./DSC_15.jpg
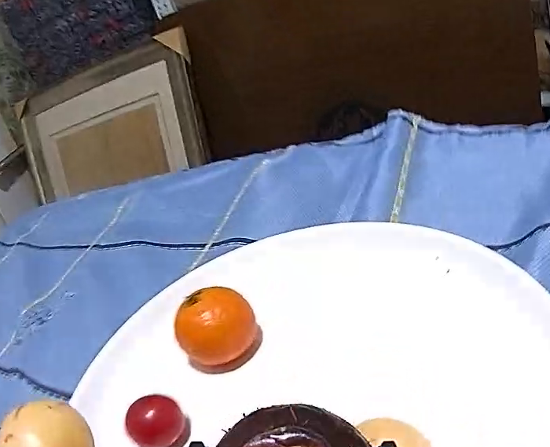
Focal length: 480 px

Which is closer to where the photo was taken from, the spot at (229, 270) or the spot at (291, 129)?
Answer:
spot at (229, 270)
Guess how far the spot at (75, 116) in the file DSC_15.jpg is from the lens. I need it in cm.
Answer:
133.6
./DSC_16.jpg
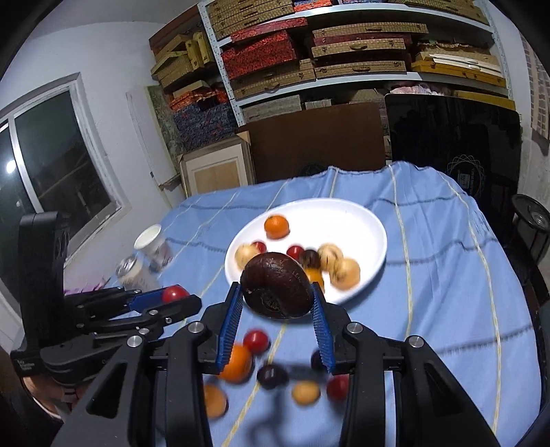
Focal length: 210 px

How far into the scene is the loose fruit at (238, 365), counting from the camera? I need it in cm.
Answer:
18.7
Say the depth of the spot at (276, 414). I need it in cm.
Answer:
16.1
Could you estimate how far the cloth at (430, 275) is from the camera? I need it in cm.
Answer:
22.9
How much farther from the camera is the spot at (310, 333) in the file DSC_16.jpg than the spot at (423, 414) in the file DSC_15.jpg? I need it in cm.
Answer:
3.4
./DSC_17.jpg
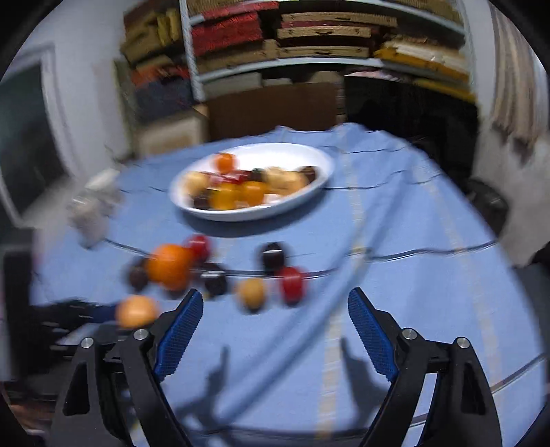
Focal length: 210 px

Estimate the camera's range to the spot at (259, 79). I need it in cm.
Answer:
105.4
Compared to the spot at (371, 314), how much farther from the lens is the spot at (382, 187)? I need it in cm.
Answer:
19.4
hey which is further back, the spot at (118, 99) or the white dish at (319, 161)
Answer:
spot at (118, 99)
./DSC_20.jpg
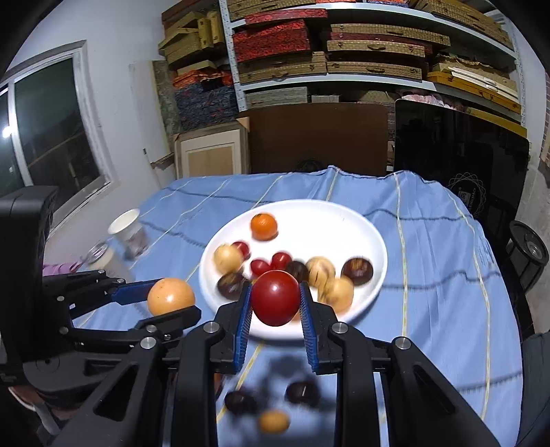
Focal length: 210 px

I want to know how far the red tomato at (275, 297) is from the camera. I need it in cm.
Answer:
10.9
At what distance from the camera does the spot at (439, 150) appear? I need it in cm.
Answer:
78.8
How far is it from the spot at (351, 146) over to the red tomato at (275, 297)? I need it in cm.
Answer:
116.2
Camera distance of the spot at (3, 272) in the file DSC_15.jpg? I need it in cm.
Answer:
50.0
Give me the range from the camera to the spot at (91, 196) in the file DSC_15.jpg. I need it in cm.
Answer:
59.3
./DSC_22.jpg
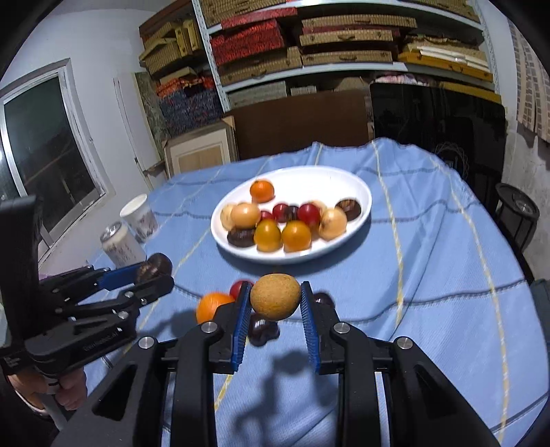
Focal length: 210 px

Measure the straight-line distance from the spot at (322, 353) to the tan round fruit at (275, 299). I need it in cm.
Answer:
4.5
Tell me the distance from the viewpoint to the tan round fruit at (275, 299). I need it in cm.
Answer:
10.6
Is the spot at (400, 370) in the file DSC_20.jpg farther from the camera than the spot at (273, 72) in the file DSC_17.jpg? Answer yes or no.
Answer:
No
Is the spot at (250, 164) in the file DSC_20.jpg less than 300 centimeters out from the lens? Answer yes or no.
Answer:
Yes
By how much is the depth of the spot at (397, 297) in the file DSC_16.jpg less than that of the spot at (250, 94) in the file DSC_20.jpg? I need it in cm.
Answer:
87.9
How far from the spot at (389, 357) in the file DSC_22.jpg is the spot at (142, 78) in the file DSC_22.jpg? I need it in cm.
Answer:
195.1
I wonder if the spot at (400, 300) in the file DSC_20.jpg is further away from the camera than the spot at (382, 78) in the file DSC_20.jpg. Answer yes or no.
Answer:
No
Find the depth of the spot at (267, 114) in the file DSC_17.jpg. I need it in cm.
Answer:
113.8
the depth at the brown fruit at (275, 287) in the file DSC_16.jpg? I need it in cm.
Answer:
10.0
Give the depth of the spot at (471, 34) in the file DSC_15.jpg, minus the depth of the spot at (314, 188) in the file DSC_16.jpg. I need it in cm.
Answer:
43.3
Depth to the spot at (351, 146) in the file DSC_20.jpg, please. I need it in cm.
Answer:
105.8
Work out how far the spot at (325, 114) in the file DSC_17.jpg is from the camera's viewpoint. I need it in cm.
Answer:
108.5
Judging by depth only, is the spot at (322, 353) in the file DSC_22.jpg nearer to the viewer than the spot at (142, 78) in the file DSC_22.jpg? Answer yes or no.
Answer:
Yes
